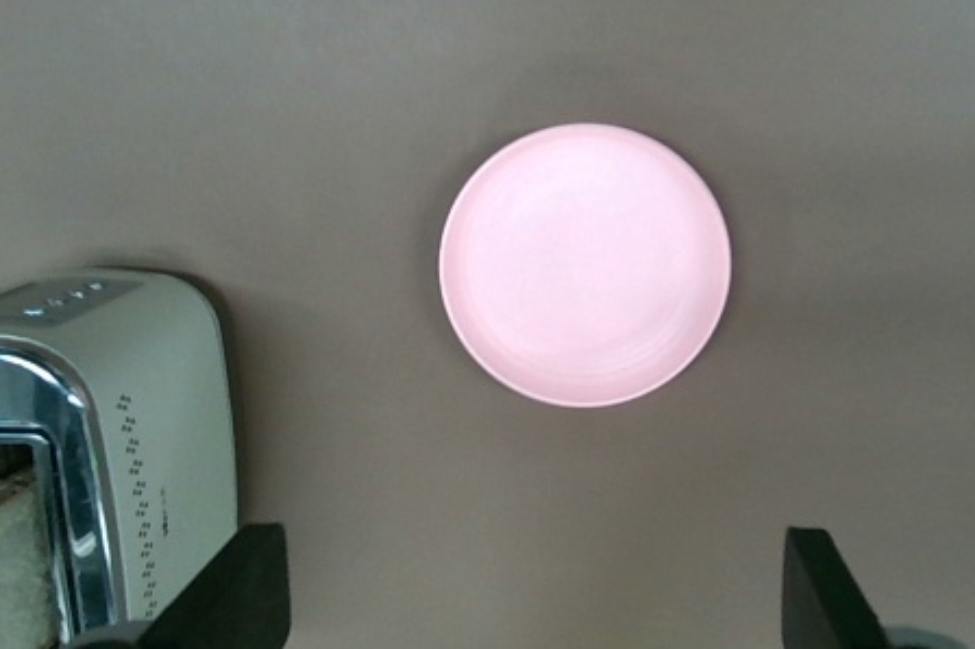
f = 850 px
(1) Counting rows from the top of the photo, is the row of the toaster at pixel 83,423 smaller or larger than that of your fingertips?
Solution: smaller
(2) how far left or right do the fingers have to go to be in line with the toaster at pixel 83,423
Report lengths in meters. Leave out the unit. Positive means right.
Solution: -0.265
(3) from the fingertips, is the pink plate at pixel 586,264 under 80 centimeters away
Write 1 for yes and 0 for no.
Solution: 1
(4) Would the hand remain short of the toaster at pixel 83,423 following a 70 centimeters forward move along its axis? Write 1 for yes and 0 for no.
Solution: 0
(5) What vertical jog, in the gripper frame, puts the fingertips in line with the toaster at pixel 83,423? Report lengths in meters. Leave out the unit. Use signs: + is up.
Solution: -0.052
